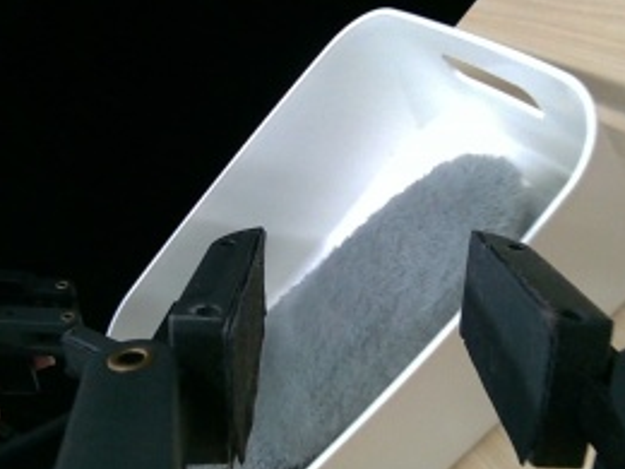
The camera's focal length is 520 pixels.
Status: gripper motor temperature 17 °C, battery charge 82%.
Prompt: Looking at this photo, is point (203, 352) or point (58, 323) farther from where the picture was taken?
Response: Point (58, 323).

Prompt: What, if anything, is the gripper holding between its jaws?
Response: The gripper is not holding anything.

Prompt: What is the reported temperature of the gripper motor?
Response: The reported gripper motor temperature is 17 °C.

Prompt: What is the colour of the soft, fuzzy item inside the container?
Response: It is grey.

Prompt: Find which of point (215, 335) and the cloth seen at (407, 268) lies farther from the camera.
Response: The cloth seen at (407, 268).

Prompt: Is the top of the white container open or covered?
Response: It is open.

